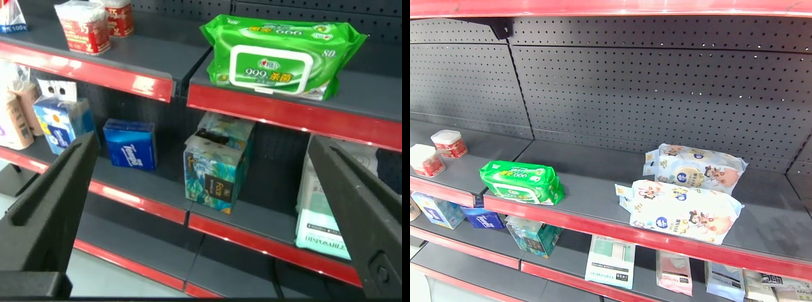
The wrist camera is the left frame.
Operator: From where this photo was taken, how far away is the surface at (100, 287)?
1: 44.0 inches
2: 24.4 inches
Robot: 1
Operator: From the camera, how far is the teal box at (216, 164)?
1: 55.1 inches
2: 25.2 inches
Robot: 2
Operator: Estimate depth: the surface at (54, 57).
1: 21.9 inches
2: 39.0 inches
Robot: 1
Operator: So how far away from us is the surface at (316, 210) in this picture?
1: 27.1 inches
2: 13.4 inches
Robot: 1
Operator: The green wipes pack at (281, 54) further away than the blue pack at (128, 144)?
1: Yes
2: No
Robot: 2
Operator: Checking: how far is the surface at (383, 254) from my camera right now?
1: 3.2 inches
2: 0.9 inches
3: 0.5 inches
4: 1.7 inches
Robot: 1
